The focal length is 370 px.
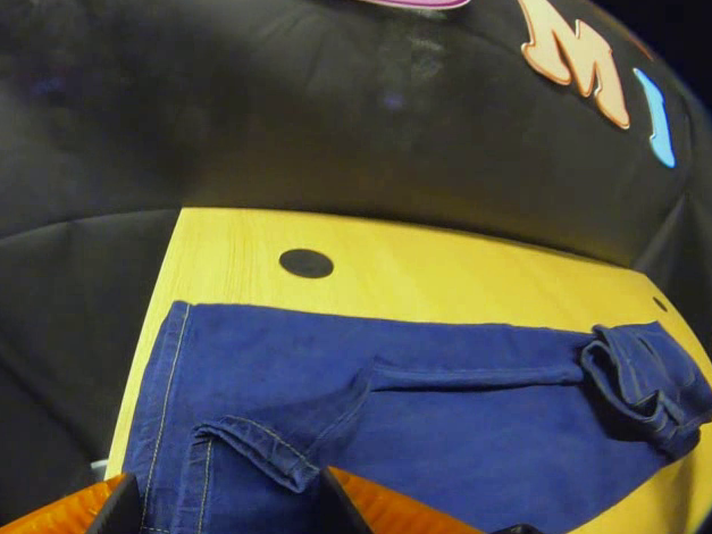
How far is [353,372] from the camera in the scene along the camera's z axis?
0.230m

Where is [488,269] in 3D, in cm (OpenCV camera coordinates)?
(17.0, -0.3, 44.1)

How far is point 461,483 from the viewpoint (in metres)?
0.172

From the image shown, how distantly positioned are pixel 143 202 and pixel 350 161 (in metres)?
0.250

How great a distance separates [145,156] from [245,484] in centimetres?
37.8

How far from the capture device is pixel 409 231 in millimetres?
474

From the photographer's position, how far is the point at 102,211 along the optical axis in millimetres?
358

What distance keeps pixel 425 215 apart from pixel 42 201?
0.489 m

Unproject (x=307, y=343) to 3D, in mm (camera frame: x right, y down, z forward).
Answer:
(-33, 60, 246)

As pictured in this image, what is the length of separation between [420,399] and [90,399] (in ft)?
1.904

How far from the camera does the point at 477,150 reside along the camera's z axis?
43.2 centimetres

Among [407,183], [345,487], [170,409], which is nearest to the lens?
[345,487]

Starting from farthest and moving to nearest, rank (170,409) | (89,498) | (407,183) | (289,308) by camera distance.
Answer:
(407,183), (289,308), (170,409), (89,498)

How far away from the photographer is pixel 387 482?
0.536ft

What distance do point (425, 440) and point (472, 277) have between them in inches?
10.04

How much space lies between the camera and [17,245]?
1.050 feet

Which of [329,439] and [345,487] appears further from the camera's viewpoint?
[329,439]

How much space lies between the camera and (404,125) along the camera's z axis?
0.394m

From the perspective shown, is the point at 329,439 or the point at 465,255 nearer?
the point at 329,439

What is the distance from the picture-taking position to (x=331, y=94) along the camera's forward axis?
0.354m

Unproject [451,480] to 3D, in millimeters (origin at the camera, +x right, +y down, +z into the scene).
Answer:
(67, 130, 173)

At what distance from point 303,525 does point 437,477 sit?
0.274 ft

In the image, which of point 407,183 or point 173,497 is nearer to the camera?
point 173,497
